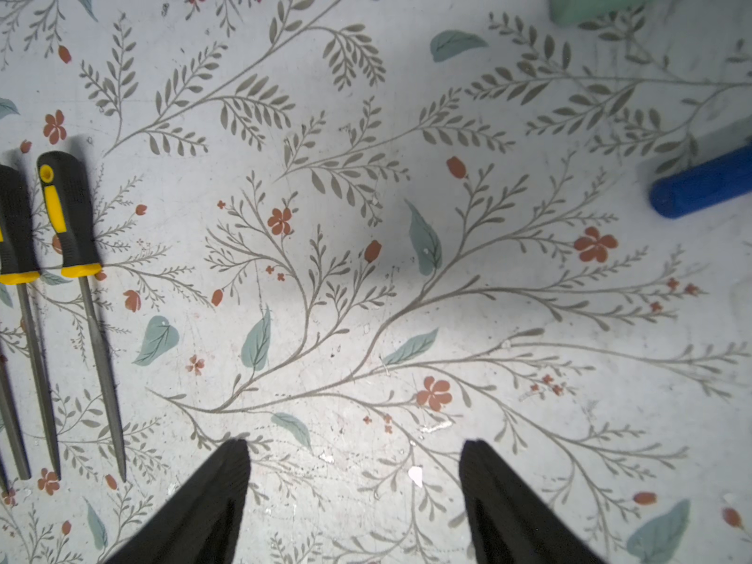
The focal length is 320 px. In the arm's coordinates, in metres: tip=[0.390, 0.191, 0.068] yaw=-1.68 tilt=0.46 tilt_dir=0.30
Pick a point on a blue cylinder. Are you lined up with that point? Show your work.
Blue cylinder: at (725, 176)
Going straight down, the gripper lands at: (384, 381)
Gap right in the image ≈ 0.124 m
Gap up in the image ≈ 0.084 m
Image right, in the arm's axes = (cos(yaw), sin(yaw)) = (cos(-1.68), sin(-1.68)) = (-0.109, -0.994)
Image up, in the arm's axes = (-sin(yaw), cos(yaw)) = (0.994, -0.109)
Move = gap right × image right + gap up × image up = 0.124 × (-0.109, -0.994) + 0.084 × (0.994, -0.109) = (0.070, -0.132) m
New position = tip + move = (0.390, 0.191) + (0.070, -0.132) = (0.460, 0.059) m
Length of the move = √(0.070² + (-0.132)²) = 0.149 m
Lined up (within 0.02 m)? 0.149 ≥ 0.02, so no
